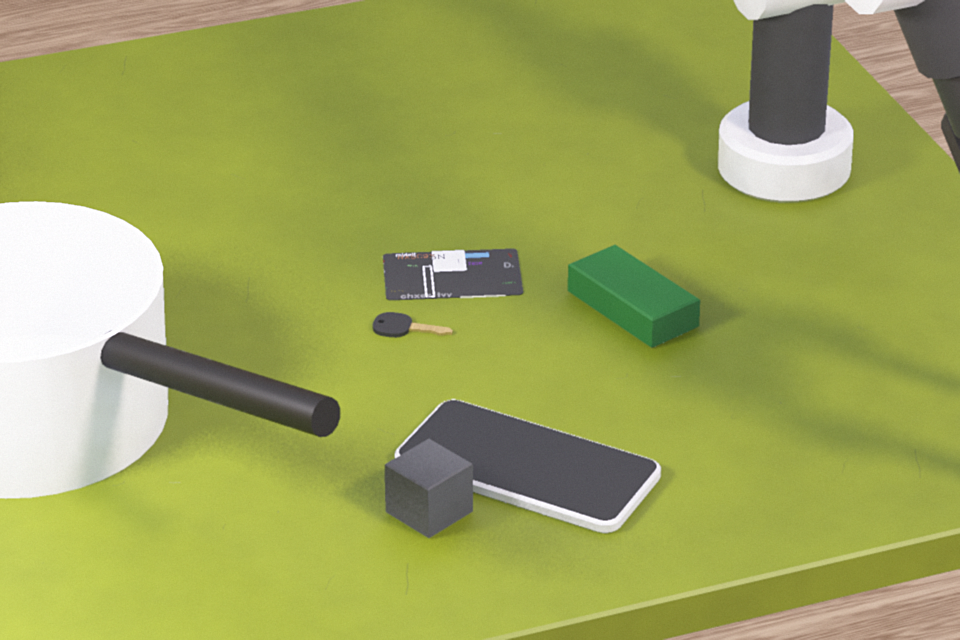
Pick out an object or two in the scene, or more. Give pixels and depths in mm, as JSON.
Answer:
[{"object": "phone", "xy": [540, 465], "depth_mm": 1759}, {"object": "card", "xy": [452, 274], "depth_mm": 1942}]

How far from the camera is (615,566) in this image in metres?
1.694

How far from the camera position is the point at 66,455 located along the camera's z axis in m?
1.740

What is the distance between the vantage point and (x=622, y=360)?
1.862 meters

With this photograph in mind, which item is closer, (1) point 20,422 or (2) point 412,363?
(1) point 20,422

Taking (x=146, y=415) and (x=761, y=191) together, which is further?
(x=761, y=191)

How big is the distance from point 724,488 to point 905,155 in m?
0.401

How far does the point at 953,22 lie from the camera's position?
1.583 m

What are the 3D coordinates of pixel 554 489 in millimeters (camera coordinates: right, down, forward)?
(42, 96, 1740)

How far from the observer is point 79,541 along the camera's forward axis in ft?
5.626

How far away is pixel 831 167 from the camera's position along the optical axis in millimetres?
2006

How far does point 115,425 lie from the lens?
1751 mm

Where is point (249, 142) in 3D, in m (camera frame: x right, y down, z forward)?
(-0.156, -0.120, 2.083)

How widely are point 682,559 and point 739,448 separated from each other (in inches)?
4.38

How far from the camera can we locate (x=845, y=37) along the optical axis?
3988mm

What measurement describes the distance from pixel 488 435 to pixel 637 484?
3.82 inches

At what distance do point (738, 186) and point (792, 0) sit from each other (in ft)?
0.468

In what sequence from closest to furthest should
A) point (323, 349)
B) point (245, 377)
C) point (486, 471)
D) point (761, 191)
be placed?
1. point (245, 377)
2. point (486, 471)
3. point (323, 349)
4. point (761, 191)
